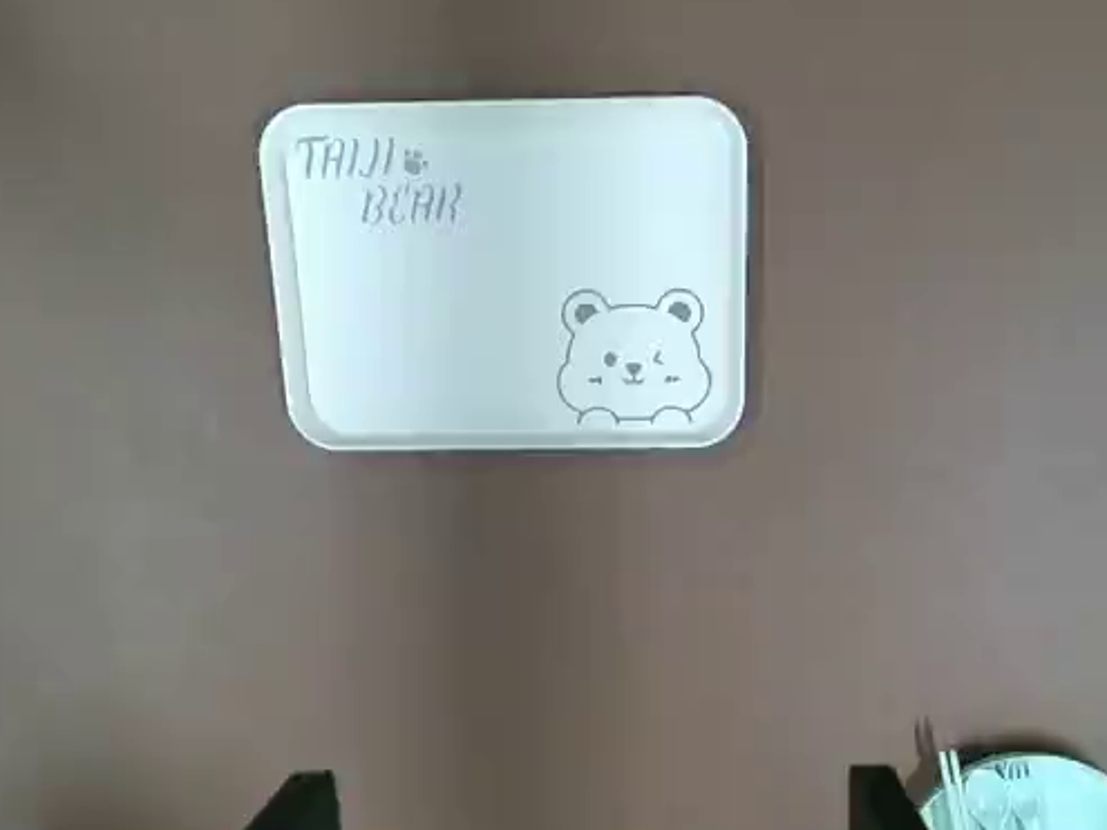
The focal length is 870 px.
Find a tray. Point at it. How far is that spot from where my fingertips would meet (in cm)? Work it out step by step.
Where the fingertips would meet: pixel (601, 772), depth ~ 15.6 cm
Tray: pixel (508, 274), depth ~ 56.5 cm
Forward = object depth - fingertip depth = 56.5 - 15.6 = 40.9 cm
Right of the fingertips ~ -8.3 cm
Down from the fingertips ~ -18.2 cm
Straight-line distance = sqrt(forward**2 + right**2 + down**2) = sqrt(40.9**2 + (-8.3)**2 + (-18.2)**2) = 45.5 cm
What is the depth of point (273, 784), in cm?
66.3
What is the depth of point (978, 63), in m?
0.53
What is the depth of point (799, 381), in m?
0.58
